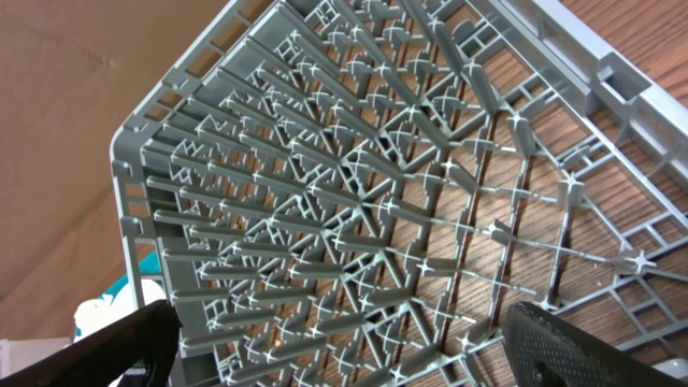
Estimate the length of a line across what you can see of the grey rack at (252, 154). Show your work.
True size: about 56.5 cm
Opposite edges: (116, 192), (664, 192)
Apparent size = 664 - 116 = 548 px
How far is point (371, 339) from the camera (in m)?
0.324
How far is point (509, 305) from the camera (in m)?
0.279
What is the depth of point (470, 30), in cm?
33.5
